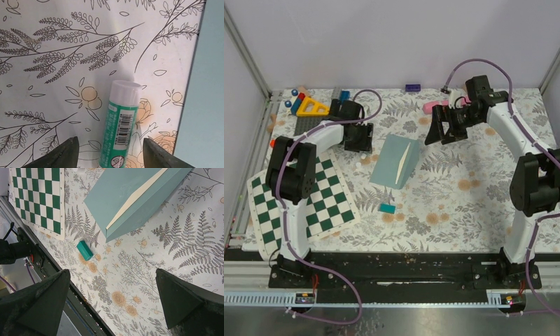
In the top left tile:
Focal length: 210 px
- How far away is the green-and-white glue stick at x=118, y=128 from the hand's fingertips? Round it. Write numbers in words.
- Two centimetres
